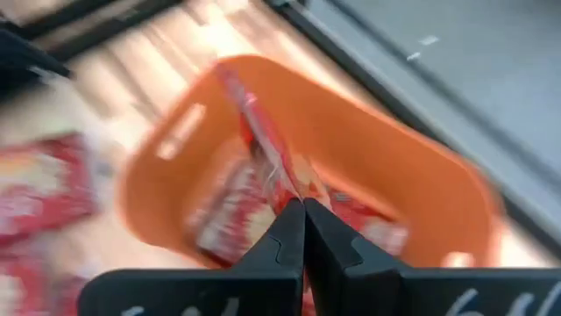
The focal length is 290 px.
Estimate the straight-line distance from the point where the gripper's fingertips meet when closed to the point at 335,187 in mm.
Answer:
222

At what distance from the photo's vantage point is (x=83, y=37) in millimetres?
361

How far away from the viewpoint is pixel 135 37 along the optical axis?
1.262ft

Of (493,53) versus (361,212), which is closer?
(361,212)

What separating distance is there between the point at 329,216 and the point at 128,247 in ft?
0.92

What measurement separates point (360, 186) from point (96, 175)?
0.30 metres

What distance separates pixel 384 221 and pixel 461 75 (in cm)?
143.2

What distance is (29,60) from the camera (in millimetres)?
313

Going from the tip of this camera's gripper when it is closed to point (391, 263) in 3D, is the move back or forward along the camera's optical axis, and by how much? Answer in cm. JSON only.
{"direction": "back", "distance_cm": 5.0}

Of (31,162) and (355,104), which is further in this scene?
(31,162)

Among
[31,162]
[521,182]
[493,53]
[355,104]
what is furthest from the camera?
[493,53]

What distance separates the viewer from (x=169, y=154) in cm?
24.0

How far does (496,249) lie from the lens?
0.701 feet

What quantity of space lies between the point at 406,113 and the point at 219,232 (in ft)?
0.94

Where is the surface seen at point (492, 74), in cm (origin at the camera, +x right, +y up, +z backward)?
(108.3, 43.4, -142.9)

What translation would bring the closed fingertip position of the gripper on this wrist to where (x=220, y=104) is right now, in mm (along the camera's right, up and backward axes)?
(-66, 70, -160)

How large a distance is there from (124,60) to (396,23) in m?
1.49

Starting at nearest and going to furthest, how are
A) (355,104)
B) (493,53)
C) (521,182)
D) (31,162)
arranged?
(355,104)
(31,162)
(521,182)
(493,53)

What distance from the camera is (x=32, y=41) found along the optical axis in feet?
1.17

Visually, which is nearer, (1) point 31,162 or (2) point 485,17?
(1) point 31,162

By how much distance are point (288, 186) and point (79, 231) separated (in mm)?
282

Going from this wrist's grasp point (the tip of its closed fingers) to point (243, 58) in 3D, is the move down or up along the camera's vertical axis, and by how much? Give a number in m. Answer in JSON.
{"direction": "up", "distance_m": 0.107}

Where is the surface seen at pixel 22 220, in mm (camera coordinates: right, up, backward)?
(-256, -61, -281)

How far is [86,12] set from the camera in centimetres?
37.7

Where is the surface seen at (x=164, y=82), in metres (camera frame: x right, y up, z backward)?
(-0.148, 0.100, -0.365)

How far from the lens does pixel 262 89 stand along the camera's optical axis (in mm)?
275

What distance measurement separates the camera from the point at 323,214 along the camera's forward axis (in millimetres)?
88
